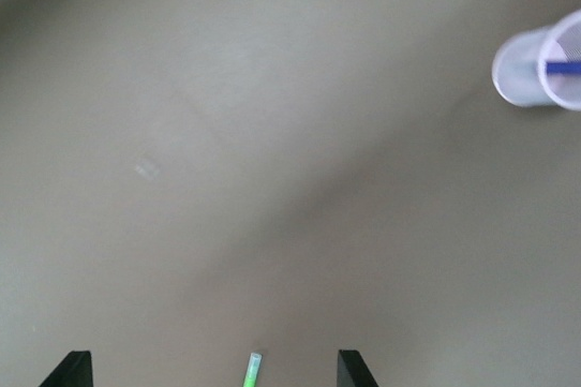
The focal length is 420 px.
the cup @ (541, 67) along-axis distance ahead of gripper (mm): 268
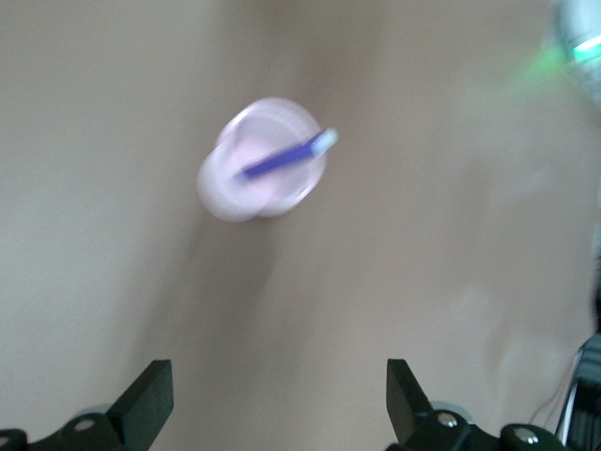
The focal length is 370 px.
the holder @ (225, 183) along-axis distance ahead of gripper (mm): 196
